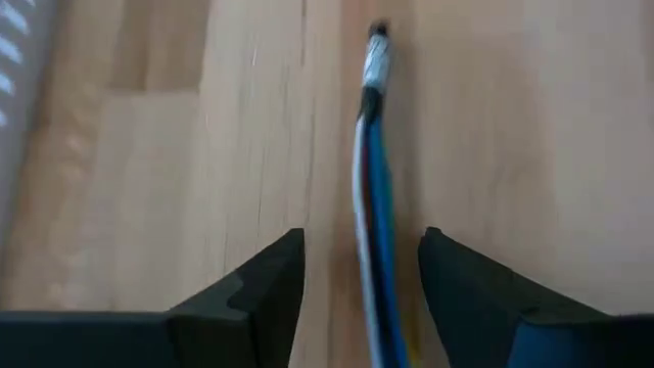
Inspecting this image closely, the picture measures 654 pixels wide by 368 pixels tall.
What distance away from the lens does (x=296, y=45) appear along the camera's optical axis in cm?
12.7

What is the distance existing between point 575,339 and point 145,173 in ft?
0.439

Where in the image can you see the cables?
(375, 235)

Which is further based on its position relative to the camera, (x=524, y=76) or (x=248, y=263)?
(x=524, y=76)

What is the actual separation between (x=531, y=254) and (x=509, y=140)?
1.44 inches

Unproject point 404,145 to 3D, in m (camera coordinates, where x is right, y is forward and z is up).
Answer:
(0.026, 0.113, 0.014)

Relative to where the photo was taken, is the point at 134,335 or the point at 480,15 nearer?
the point at 134,335

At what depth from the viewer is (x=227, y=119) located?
12.5 cm

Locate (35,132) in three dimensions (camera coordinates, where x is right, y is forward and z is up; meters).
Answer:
(-0.122, 0.136, 0.022)

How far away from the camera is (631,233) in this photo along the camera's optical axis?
0.098 metres

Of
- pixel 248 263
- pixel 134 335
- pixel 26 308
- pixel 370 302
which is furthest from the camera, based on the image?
pixel 26 308

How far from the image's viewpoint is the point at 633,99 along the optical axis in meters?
0.105

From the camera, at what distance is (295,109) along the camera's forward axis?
12.1cm

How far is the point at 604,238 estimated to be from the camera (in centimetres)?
9.8

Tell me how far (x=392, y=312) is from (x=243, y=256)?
0.052m

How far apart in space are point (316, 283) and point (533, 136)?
86 mm

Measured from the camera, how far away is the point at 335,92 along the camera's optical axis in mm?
120

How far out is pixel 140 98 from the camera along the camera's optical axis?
0.433 ft
